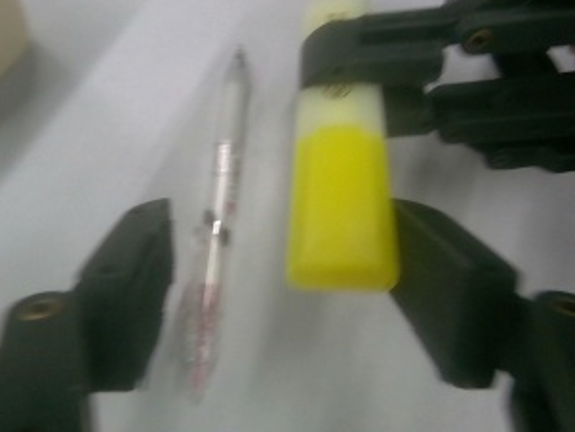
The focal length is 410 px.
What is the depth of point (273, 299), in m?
0.161
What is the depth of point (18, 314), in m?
0.064
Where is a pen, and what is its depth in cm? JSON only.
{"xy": [202, 294], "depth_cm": 14.8}
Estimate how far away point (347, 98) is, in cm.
10.8
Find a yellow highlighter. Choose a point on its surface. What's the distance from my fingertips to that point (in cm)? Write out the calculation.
Where the fingertips would meet: pixel (275, 231), depth ≈ 11.4 cm
Yellow highlighter: pixel (341, 244), depth ≈ 9.0 cm
Ahead = object depth − fingertip depth = 9.0 − 11.4 = -2.4 cm
Right of the fingertips ≈ 1.2 cm
Down from the fingertips ≈ 0.1 cm
Distance = √(ahead² + right² + down²) = √((-2.4)² + 1.2² + 0.1²) = 2.7 cm
